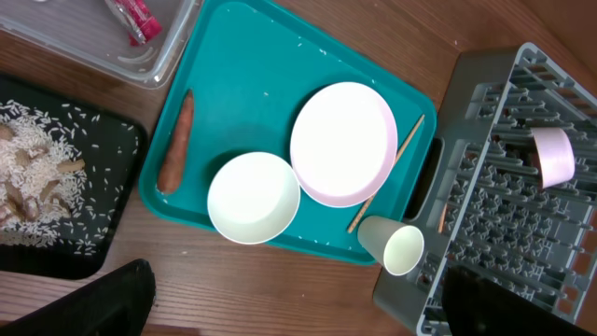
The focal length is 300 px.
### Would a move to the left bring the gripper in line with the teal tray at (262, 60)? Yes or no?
yes

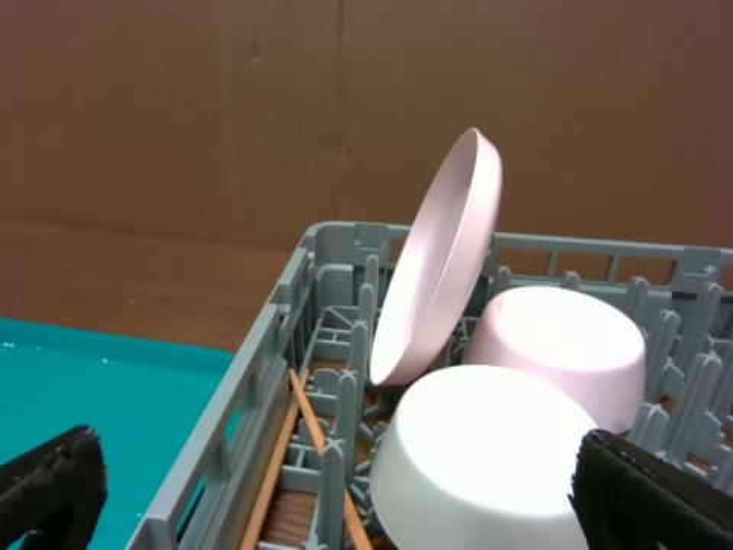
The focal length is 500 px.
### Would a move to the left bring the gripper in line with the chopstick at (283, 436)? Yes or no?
yes

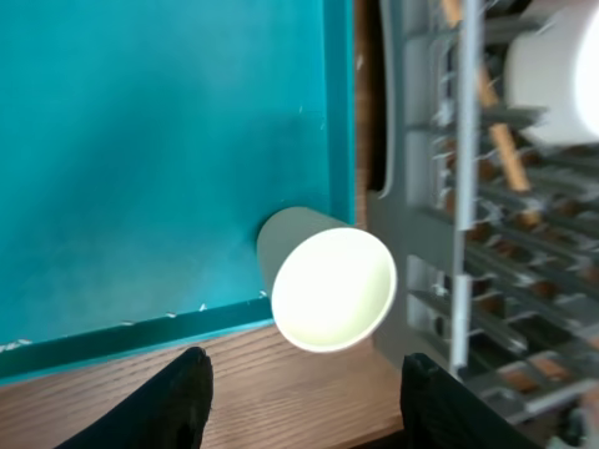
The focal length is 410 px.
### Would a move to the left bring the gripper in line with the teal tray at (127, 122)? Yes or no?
yes

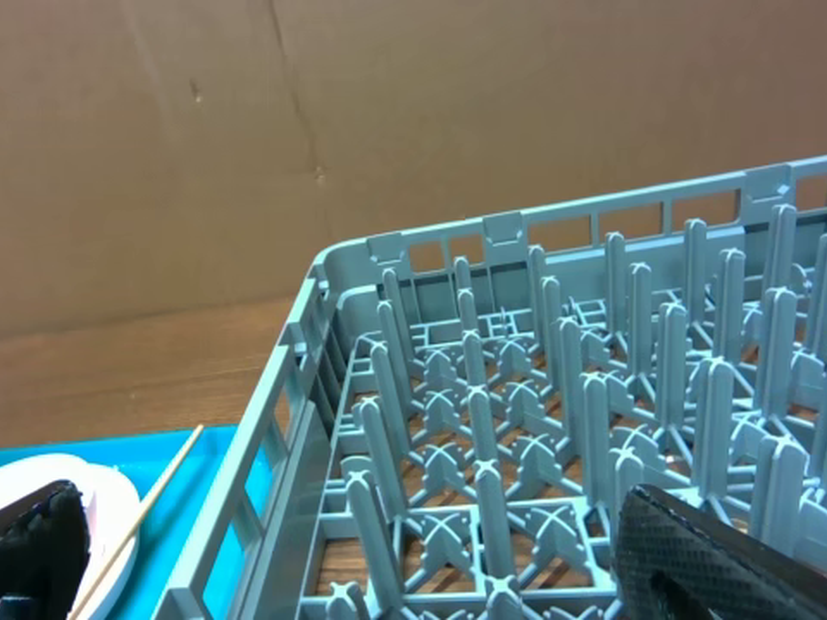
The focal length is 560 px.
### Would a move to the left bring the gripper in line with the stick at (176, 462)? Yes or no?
yes

